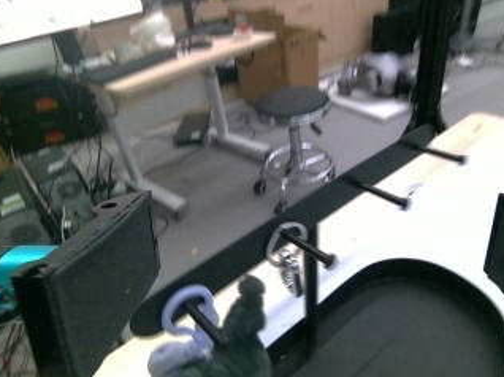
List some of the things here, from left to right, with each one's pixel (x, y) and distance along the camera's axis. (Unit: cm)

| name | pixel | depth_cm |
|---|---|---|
| black computer tower | [64, 194] | 132.5 |
| wooden top desk | [233, 48] | 145.4 |
| dark green plush toy | [243, 354] | 20.1 |
| cardboard box | [294, 57] | 209.0 |
| black round stool | [297, 162] | 157.2 |
| black computer tower | [395, 30] | 295.2 |

